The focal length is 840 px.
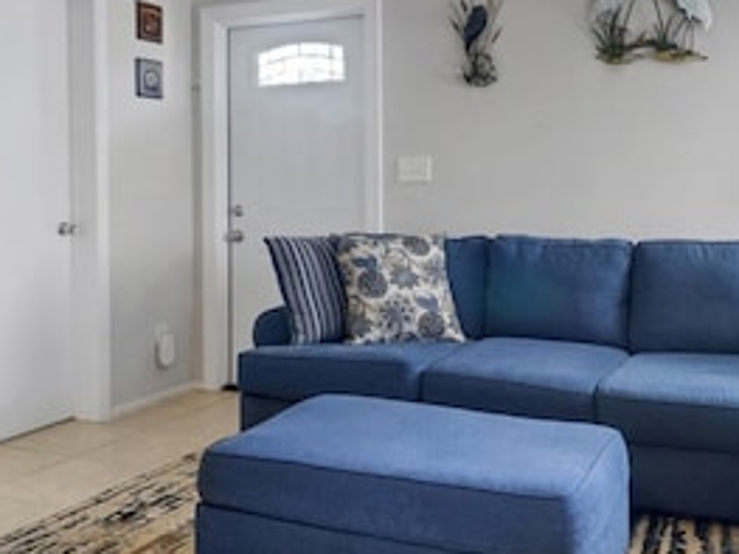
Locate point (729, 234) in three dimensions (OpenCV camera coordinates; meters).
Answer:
(1.56, -0.18, 3.54)

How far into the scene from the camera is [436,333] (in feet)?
10.9

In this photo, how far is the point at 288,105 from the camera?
430 cm

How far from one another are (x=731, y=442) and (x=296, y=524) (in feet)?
4.37

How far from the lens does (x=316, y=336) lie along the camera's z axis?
3.29 meters

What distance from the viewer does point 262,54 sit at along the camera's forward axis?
14.3 feet

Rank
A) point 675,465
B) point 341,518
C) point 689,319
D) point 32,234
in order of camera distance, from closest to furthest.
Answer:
point 341,518 < point 675,465 < point 689,319 < point 32,234

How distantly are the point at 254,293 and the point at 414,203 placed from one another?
1.02 metres

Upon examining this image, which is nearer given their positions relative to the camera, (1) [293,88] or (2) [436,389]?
(2) [436,389]

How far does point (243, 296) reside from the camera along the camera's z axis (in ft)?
14.7

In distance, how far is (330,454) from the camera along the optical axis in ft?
6.69

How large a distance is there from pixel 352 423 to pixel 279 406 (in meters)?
0.98

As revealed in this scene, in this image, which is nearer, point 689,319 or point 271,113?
point 689,319

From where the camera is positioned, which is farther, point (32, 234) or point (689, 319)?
point (32, 234)

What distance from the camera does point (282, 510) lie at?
2052mm

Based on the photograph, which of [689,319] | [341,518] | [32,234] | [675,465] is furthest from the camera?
[32,234]

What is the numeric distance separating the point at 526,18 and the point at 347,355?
181 cm

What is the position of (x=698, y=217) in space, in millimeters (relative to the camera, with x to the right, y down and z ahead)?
(1444, -260, 3579)

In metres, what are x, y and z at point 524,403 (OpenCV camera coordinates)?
(0.52, 0.41, 2.77)

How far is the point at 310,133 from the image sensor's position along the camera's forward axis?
4.26m

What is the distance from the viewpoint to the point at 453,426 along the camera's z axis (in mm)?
2211

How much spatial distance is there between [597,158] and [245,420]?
189 cm

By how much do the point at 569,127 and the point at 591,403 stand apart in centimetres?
152
